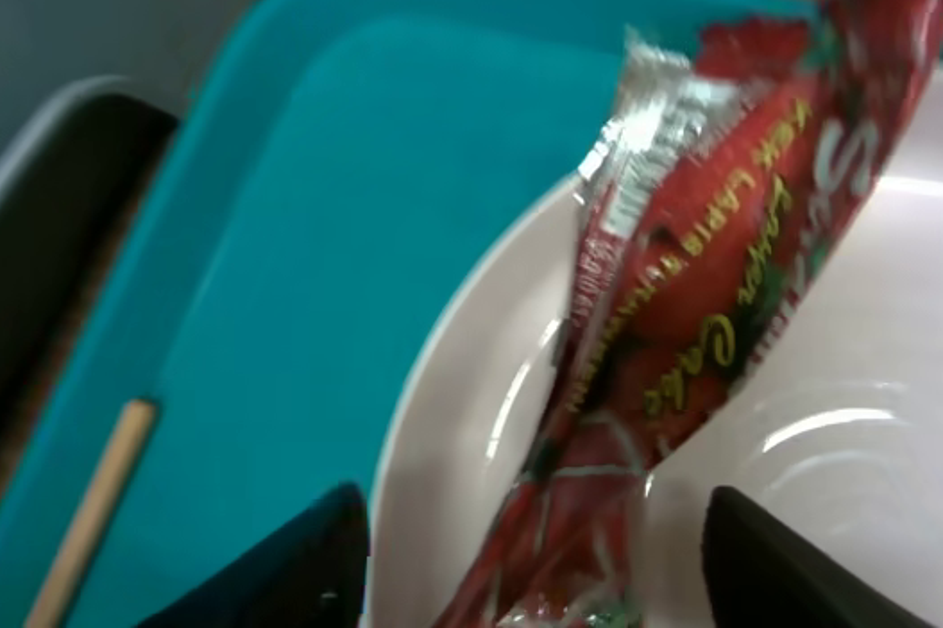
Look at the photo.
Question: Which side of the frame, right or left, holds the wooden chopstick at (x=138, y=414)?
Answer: left

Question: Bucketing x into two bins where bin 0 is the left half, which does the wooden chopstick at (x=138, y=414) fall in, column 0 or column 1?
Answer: column 0

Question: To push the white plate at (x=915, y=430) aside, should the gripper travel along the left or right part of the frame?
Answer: right

